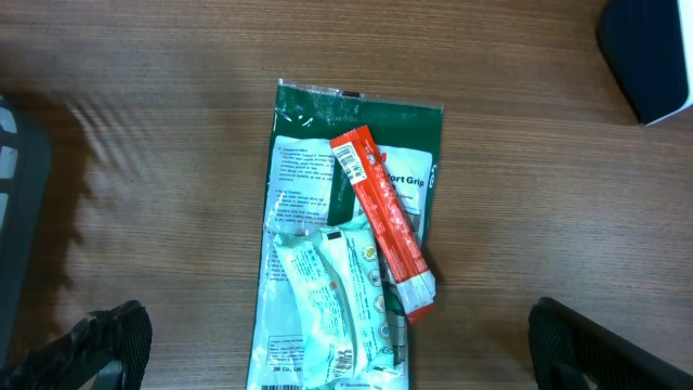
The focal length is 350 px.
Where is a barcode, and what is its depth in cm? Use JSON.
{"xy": [344, 152], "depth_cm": 27.4}
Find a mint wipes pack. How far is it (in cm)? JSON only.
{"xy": [311, 204], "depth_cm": 28.2}
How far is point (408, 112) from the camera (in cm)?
29.5
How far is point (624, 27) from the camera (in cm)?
29.0
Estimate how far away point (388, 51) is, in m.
0.305
